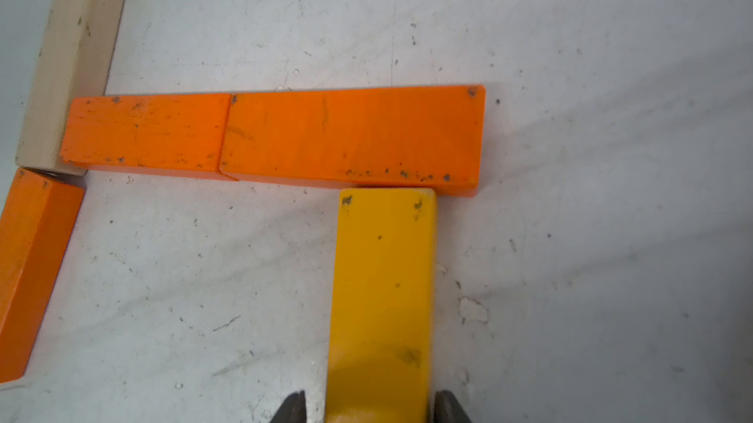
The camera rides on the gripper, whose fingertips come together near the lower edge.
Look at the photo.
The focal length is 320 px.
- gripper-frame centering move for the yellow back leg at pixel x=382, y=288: Right by 0.003 meters, up by 0.036 meters.
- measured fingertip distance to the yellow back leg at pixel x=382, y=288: 0.037 meters.
